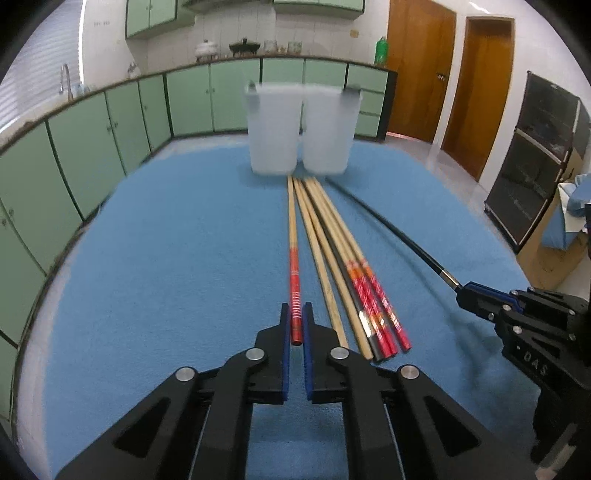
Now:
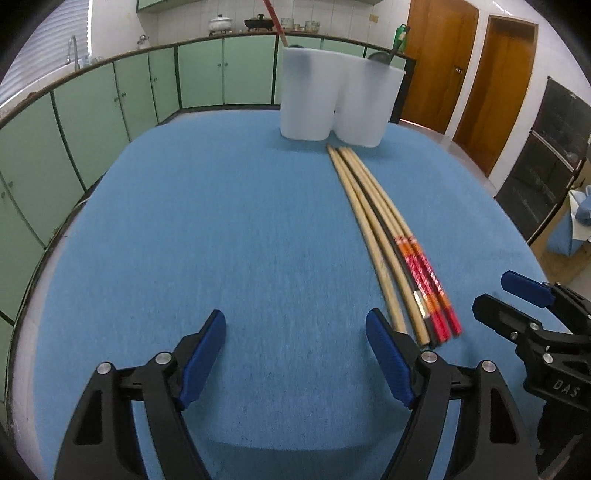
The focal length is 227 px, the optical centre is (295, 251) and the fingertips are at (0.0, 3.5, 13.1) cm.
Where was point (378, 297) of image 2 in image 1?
[324, 318]
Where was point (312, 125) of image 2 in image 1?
[278, 159]
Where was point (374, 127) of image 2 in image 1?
[339, 154]
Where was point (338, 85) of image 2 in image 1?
[298, 119]
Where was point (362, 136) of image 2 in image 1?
[328, 164]
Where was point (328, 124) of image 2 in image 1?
[293, 156]
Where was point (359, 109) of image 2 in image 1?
[323, 139]
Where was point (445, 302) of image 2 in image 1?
[392, 320]
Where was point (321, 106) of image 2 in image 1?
[284, 140]
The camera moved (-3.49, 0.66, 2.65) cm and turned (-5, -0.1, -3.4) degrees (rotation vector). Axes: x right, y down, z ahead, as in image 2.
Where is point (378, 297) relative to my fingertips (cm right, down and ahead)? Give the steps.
Match in image 1: (324, 318)
Lens distortion: small
Without the rotation = (324, 318) rotated by (5, 0.1, 3.4) degrees = (320, 299)
Shift in x = 320 − 378 = -58 px
Pixels from centre = 320 − 295 = 25 px
Depth = (focal length × move right − pixels from centre × move ahead) / shift = (227 × (-3.49) − 25 × 2.65) / (-58) = (-792.23 − 66.25) / (-58) = -858.48 / (-58) = 14.8 cm
Right of the camera ≈ 5.8 cm
Down from the camera ≈ 3.2 cm
Offset = (right, down, depth) − fingertips = (5.8, 3.2, 14.8) − (0.0, 3.5, 13.1) = (5.8, -0.3, 1.7) cm
Between the fingers? no
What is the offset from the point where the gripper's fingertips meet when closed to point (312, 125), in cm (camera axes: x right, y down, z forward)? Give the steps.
Match in image 1: (278, 159)
Lens distortion: too large to triangulate
Estimated depth ≈ 24.8 cm
Right of the camera ≈ 2.1 cm
Down from the camera ≈ -15.4 cm
Offset = (right, down, depth) − fingertips = (2.1, -15.4, 24.8) − (0.0, 3.5, 13.1) = (2.1, -18.9, 11.7) cm
Between the fingers? no
